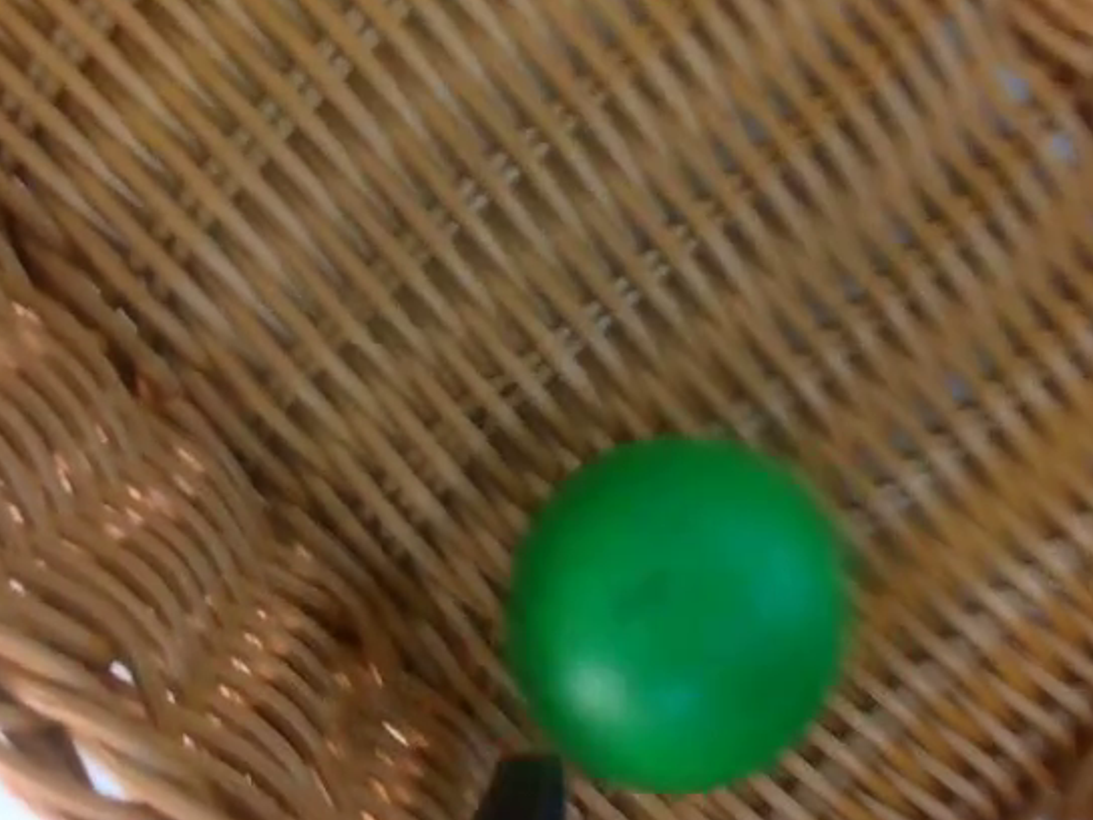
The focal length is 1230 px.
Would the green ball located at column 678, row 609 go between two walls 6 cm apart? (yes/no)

yes

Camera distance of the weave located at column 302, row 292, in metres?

0.170 m

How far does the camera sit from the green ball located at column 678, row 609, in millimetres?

149 mm

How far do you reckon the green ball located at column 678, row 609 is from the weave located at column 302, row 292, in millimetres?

68 mm

